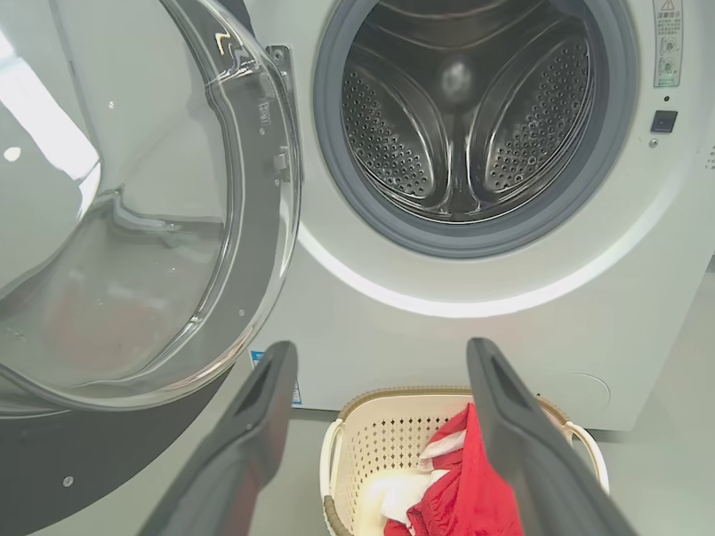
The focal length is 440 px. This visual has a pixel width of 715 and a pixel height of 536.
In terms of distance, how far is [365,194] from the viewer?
1.645 feet

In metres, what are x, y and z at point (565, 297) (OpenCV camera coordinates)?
(0.250, 0.035, 0.509)

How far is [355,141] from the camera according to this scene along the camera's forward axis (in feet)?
1.65

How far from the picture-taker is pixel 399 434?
21.66 inches

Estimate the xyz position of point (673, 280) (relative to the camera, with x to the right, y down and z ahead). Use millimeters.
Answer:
(364, 14, 476)

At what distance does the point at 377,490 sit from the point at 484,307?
0.871 feet

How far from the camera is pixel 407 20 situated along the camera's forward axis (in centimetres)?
47.1

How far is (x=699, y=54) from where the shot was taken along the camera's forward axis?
0.39 meters

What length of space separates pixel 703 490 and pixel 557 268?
447 mm

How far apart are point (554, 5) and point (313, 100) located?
0.26 m

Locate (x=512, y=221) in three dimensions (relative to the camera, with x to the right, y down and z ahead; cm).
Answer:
(17.6, -5.2, 48.7)

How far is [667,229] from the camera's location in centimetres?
44.8

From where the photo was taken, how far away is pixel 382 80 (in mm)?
505

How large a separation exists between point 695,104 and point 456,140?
23.9cm

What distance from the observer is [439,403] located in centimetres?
54.0

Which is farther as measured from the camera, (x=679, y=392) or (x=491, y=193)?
(x=679, y=392)

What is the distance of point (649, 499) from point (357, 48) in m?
0.70

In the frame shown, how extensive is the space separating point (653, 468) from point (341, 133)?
66.2cm

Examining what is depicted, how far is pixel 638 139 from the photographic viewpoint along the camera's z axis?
0.43 meters

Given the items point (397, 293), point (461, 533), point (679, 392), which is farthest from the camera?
point (679, 392)

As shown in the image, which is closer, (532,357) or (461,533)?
(461,533)

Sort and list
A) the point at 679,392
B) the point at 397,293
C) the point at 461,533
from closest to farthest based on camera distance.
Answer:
the point at 461,533 < the point at 397,293 < the point at 679,392
